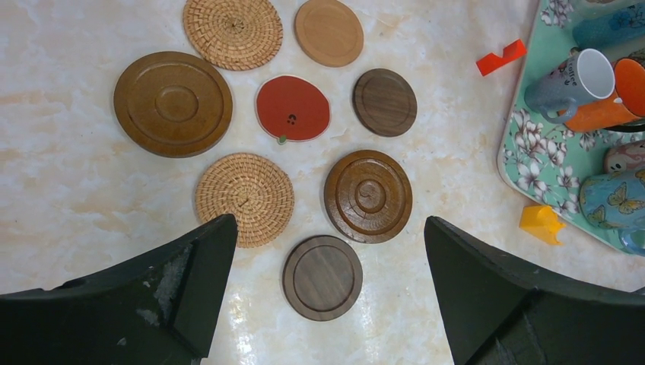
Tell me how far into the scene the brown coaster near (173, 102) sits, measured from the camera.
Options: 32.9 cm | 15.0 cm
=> 32.9 cm
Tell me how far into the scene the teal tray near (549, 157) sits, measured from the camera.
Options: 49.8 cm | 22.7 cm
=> 49.8 cm
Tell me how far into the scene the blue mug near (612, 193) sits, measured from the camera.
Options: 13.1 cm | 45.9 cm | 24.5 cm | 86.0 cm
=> 45.9 cm
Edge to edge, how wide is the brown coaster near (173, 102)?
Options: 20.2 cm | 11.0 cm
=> 11.0 cm
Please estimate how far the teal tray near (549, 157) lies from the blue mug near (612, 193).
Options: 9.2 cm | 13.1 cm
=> 9.2 cm
